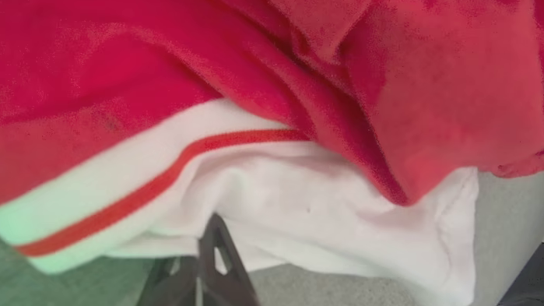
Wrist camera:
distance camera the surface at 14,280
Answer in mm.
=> 78 millimeters
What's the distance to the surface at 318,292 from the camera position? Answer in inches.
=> 5.7 inches
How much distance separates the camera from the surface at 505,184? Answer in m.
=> 0.235 meters
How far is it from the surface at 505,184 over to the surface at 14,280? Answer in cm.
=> 24.4 centimeters
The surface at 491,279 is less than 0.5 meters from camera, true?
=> yes
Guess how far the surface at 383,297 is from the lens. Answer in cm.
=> 17.5 centimeters
